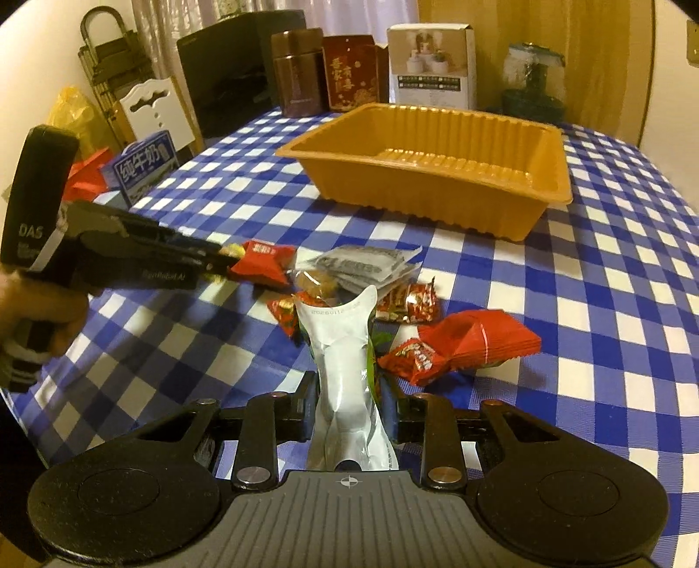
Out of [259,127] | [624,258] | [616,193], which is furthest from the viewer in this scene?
[259,127]

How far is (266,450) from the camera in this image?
0.215 ft

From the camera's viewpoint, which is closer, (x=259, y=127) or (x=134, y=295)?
(x=134, y=295)

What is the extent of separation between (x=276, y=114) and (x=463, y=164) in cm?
48.2

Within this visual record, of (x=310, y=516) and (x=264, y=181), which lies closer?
(x=310, y=516)

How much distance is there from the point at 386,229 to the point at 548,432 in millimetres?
246

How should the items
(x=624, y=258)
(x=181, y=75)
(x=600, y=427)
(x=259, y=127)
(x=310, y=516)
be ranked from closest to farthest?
(x=310, y=516) → (x=600, y=427) → (x=624, y=258) → (x=259, y=127) → (x=181, y=75)

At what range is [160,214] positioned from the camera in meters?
0.375

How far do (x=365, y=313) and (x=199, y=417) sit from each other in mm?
95

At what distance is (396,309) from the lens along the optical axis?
8.24 inches

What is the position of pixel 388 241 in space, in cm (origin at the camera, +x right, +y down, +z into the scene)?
(3.4, -5.3, 27.8)

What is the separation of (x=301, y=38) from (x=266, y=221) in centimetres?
45.4

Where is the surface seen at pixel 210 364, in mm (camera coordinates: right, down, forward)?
(-95, 43, 208)

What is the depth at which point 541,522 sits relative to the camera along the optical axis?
0.039 metres

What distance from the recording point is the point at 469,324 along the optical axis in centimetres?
16.2

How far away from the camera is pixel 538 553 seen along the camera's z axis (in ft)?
0.107

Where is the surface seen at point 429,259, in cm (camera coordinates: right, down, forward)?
(6.4, -3.5, 25.6)

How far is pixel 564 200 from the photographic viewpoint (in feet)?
0.616

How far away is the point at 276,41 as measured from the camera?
0.480 meters

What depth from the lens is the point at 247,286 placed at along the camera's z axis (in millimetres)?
258

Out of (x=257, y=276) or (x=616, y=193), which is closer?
(x=257, y=276)

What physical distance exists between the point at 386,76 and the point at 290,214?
0.415 metres

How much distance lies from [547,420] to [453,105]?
0.508 m
